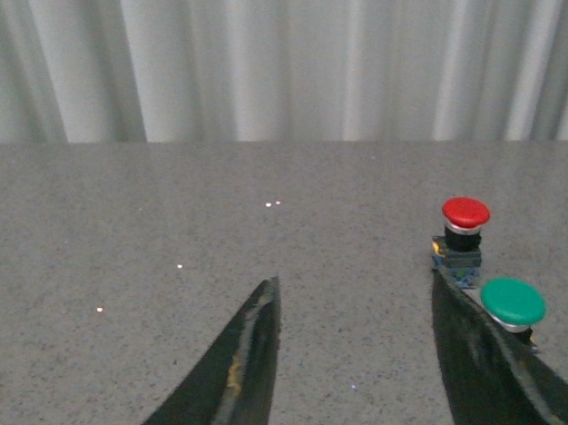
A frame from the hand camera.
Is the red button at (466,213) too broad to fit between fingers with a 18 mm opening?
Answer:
Yep
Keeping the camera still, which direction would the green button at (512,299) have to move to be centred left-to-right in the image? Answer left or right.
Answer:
left
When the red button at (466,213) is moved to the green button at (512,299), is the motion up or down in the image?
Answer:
down
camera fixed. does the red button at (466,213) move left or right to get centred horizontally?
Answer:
left
